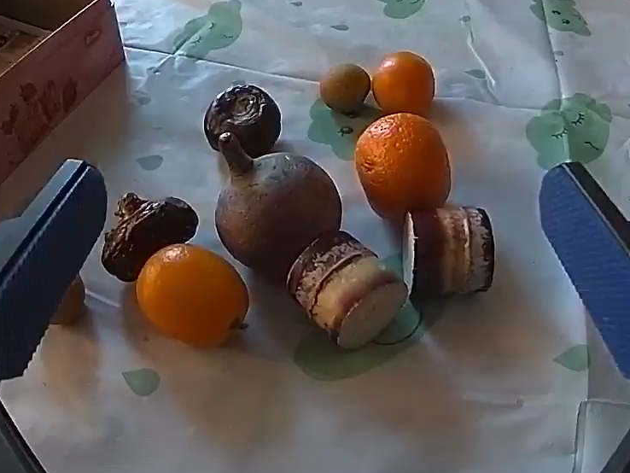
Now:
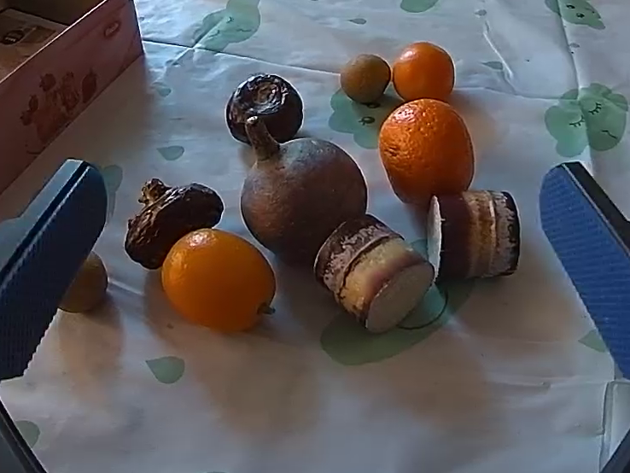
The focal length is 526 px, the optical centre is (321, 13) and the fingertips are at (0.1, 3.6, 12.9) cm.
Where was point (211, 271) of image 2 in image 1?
[185, 286]
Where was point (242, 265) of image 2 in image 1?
[216, 281]
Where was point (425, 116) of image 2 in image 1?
[401, 131]
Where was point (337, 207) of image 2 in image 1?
[310, 224]
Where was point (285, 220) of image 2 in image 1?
[258, 237]
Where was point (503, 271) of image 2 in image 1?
[477, 288]
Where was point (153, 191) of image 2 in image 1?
[128, 205]
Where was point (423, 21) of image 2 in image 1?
[408, 28]
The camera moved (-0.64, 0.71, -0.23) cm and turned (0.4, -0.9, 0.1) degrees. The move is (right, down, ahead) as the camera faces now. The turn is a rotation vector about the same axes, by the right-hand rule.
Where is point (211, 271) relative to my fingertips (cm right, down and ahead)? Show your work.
In image 1: (185, 286)
Lens distortion: too large to triangulate
Depth ≈ 15.4 cm
Right of the camera ≈ -3.6 cm
Down from the camera ≈ 8.4 cm
Offset = (right, down, depth) - fingertips = (-3.6, 8.4, 15.4) - (0.1, 3.6, 12.9) = (-3.7, 4.8, 2.5) cm
Between the fingers? no
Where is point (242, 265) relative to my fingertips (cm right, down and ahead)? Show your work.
In image 1: (216, 281)
Lens distortion: too large to triangulate
Depth ≈ 15.6 cm
Right of the camera ≈ -2.6 cm
Down from the camera ≈ 8.2 cm
Offset = (right, down, depth) - fingertips = (-2.6, 8.2, 15.6) - (0.1, 3.6, 12.9) = (-2.7, 4.6, 2.7) cm
Between the fingers? no
